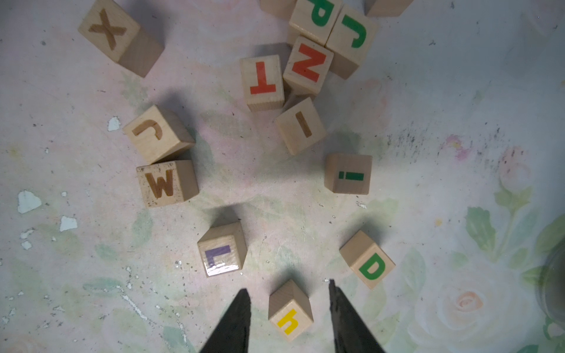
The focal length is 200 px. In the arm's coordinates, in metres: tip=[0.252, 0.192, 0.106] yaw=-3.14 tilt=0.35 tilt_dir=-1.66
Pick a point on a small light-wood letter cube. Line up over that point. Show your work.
Small light-wood letter cube: at (365, 258)
Where the gripper would land: (282, 225)
Error right in the image ≈ 0.070 m
Error up in the image ≈ -0.017 m
Image right, in the arm's axes = (cos(yaw), sin(yaw)) = (cos(-3.14), sin(-3.14)) = (-1.000, -0.002)
Image up, in the arm's axes = (-sin(yaw), cos(yaw)) = (0.002, -1.000)
Move = error right * image right + error up * image up = 0.070 * (-1.000, -0.002) + (-0.017) * (0.002, -1.000) = (-0.070, 0.017) m
New position = tip + move = (0.252, 0.192) + (-0.070, 0.017) = (0.182, 0.209) m
Distance to move = sqrt((-0.070)^2 + 0.017^2) = 0.072 m
Lined up already (within 0.02 m)? 0.072 >= 0.02, so no
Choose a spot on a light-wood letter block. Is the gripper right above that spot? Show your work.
Light-wood letter block: at (222, 248)
Where the gripper would land: (282, 225)
Error right in the image ≈ -0.048 m
Error up in the image ≈ -0.007 m
Image right, in the arm's axes = (cos(yaw), sin(yaw)) = (cos(-3.14), sin(-3.14)) = (-1.000, -0.002)
Image up, in the arm's axes = (-sin(yaw), cos(yaw)) = (0.002, -1.000)
Move = error right * image right + error up * image up = -0.048 * (-1.000, -0.002) + (-0.007) * (0.002, -1.000) = (0.048, 0.007) m
New position = tip + move = (0.252, 0.192) + (0.048, 0.007) = (0.300, 0.199) m
Distance to move = sqrt(0.048^2 + 0.007^2) = 0.049 m
Lined up (within 0.02 m)? 0.049 >= 0.02, so no
